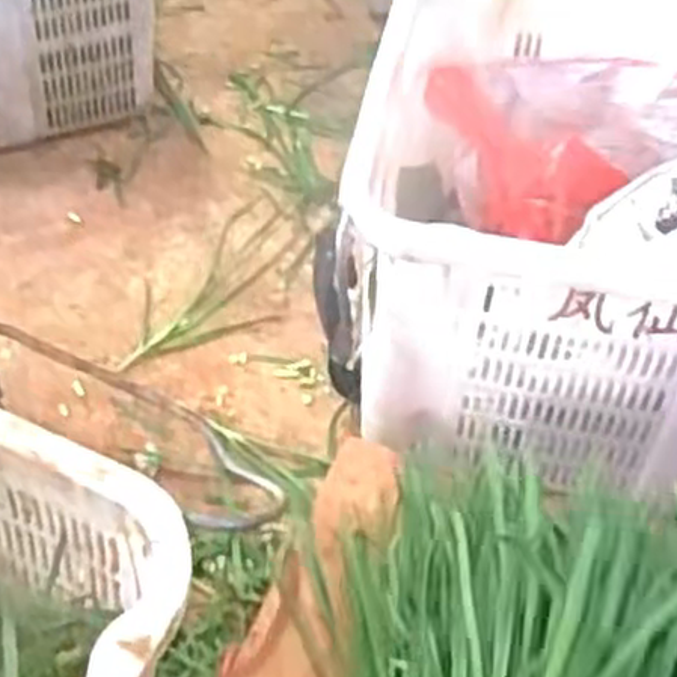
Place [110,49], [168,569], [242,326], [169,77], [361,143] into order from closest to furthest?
1. [168,569]
2. [361,143]
3. [242,326]
4. [110,49]
5. [169,77]

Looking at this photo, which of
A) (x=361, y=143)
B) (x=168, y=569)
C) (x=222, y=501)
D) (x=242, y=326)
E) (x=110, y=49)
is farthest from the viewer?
(x=110, y=49)

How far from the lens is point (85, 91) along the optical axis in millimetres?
1452

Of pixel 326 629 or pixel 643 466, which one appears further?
pixel 643 466

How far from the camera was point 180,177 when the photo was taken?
1476 mm

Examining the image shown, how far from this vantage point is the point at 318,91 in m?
1.664

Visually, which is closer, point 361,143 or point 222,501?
point 361,143

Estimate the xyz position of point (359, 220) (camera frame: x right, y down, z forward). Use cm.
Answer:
(1.7, -9.8, 89.8)

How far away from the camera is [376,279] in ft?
3.014

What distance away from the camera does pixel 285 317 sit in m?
1.314

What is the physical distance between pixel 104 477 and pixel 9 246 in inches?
28.40

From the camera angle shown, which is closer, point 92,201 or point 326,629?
point 326,629

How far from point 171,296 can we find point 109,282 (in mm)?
80

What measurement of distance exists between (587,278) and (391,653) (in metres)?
0.377

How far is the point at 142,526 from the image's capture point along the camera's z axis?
67.0 centimetres

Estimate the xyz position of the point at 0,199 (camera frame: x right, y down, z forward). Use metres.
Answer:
(-0.445, -0.182, 1.394)

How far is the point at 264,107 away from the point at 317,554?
972 mm

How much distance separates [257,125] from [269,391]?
502mm

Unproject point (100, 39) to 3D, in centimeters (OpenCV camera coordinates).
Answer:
(-32.0, -40.1, 141.2)

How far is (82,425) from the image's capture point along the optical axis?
116.8cm

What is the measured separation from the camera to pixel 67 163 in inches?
58.34

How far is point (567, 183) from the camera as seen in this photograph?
122.3 centimetres

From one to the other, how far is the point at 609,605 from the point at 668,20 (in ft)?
2.444
